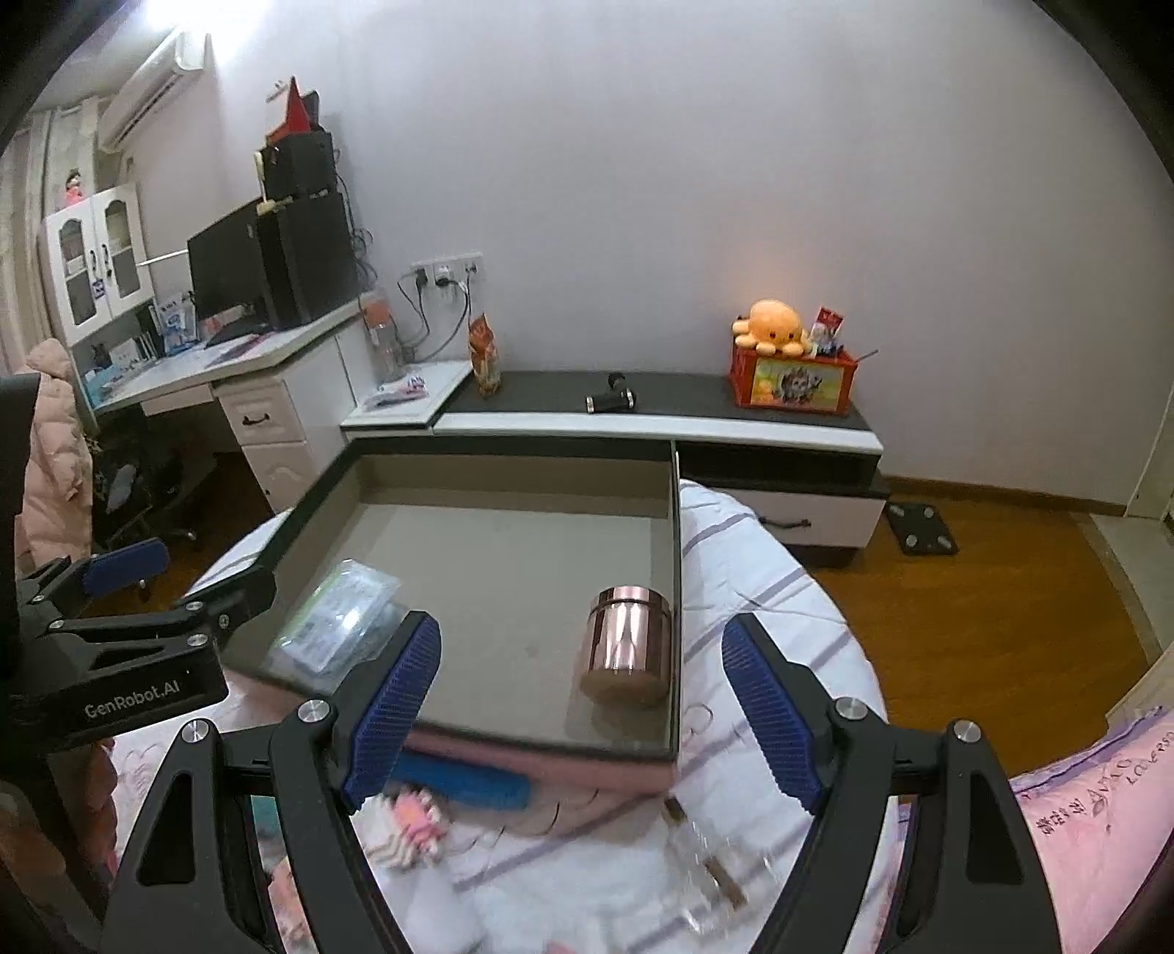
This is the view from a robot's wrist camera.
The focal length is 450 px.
Prompt: width of the rose-gold metal canister?
Response: 45 mm

